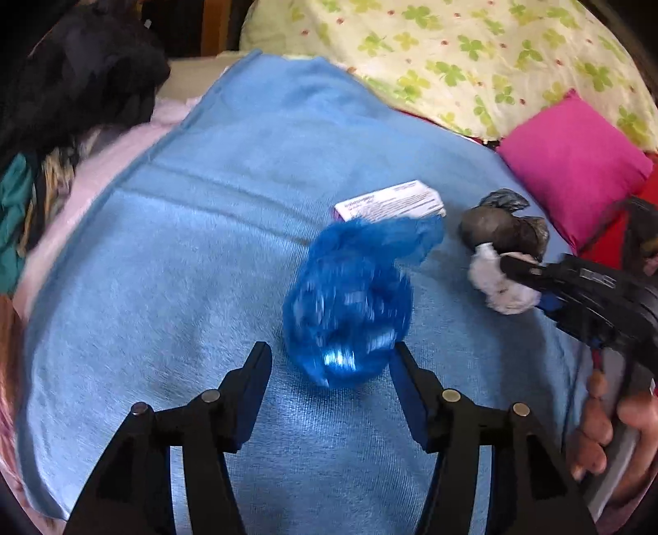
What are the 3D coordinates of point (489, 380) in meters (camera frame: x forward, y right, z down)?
(0.154, 0.124, 0.074)

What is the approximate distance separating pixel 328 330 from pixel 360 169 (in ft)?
0.735

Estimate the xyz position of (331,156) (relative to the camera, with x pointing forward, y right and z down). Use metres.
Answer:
(0.276, 0.004, -0.151)

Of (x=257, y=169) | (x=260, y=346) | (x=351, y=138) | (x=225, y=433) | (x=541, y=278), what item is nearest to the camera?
(x=225, y=433)

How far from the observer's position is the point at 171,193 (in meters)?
0.200

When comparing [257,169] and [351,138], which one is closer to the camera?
[257,169]

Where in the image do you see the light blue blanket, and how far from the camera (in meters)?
(185,268), 0.163 meters

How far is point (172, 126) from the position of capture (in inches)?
11.72

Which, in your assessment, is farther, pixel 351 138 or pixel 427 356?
pixel 351 138

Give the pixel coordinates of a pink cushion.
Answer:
(576,165)

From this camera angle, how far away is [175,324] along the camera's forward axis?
5.52 inches

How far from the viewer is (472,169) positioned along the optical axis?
352 mm

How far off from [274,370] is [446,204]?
25.7 cm

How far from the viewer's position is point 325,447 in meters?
0.119

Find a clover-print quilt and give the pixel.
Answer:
[473, 58]

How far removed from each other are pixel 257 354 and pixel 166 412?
4.6 cm

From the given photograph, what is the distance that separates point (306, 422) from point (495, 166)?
601 mm

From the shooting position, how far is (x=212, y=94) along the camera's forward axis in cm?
31.8

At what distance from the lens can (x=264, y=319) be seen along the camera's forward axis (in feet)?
0.508

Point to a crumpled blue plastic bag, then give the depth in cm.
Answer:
[350,305], 10.9 cm

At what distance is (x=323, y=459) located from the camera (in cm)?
11.5
